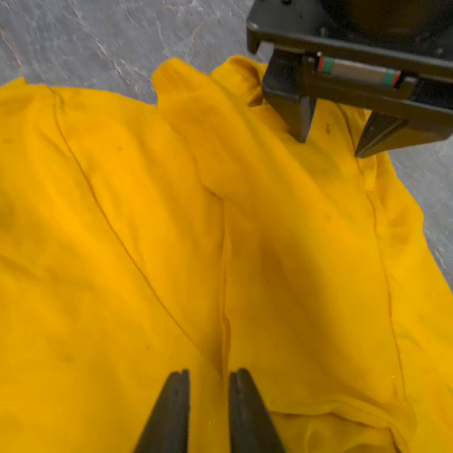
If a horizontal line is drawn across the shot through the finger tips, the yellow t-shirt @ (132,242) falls above it.
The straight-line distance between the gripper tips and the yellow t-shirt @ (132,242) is 0.074 m.
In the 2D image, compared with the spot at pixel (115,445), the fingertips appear higher.
